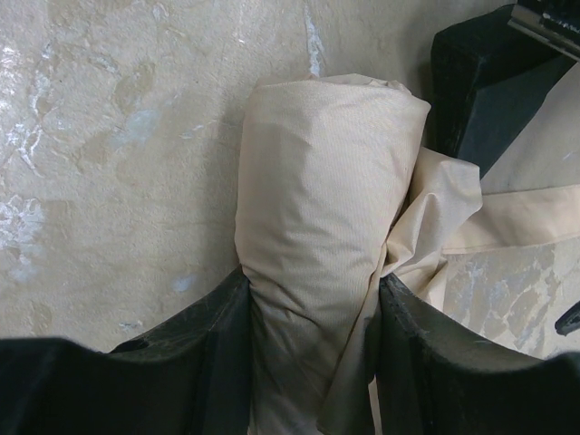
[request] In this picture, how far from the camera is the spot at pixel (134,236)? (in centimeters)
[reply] Approximately 14.8 centimeters.
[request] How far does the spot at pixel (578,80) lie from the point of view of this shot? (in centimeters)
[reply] It's about 19.2 centimeters away.
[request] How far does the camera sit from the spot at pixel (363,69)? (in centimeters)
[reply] Roughly 15.8 centimeters from the viewpoint.
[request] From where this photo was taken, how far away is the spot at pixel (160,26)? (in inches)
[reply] Estimated at 5.3 inches.
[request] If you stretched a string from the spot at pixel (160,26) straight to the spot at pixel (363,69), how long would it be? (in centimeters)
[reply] Straight line: 7.6 centimeters.
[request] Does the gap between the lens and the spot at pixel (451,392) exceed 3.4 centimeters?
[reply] yes
